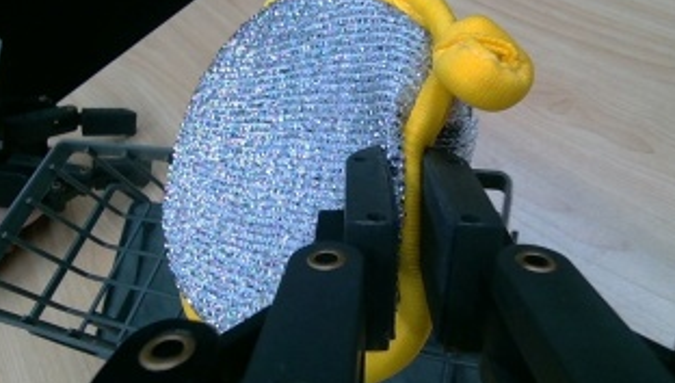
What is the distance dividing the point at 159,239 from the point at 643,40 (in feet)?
1.078

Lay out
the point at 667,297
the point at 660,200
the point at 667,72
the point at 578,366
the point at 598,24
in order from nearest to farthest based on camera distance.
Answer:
the point at 578,366
the point at 667,297
the point at 660,200
the point at 667,72
the point at 598,24

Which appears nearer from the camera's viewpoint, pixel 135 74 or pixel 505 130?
pixel 505 130

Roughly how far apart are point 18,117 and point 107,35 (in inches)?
15.26

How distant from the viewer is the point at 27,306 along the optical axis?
341 mm

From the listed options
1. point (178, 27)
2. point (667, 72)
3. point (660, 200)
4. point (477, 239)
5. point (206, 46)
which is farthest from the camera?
point (178, 27)

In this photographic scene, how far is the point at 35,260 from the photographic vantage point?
1.183 ft

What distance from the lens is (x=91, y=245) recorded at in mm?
350

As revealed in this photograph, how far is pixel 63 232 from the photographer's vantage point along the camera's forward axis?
37.0 cm

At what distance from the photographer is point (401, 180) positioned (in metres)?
0.097

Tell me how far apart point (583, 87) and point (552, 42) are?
0.047 metres

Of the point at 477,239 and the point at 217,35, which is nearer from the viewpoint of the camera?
the point at 477,239

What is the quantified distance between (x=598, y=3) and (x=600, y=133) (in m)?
0.117

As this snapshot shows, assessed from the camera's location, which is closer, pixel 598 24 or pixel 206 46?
pixel 598 24

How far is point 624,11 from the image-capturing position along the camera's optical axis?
306mm

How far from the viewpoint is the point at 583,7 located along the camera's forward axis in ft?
1.047

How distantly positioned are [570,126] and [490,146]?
0.159 ft

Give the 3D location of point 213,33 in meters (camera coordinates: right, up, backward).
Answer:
(-0.117, 0.150, -0.446)

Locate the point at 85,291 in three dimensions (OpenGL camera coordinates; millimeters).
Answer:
(-169, -67, -328)

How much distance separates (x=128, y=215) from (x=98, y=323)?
6.3 centimetres

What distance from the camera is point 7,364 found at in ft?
1.047

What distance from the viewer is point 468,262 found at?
0.243 feet

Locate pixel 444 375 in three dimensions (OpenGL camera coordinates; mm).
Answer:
(46, -79, -202)
